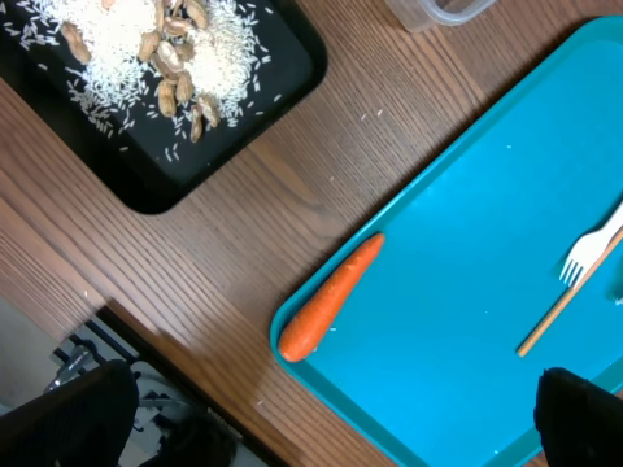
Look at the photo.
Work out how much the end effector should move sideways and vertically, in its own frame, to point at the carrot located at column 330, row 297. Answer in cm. 0.6 centimetres to the left; 13.3 centimetres down
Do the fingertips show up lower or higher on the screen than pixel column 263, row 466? higher
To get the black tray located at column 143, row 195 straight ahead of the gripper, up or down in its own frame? down
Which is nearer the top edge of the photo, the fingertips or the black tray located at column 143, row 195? the black tray located at column 143, row 195
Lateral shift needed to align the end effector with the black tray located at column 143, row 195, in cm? 15.9 centimetres to the left
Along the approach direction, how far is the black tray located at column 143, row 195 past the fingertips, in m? 0.251 metres
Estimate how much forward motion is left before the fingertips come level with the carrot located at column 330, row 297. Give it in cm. 22.7 centimetres
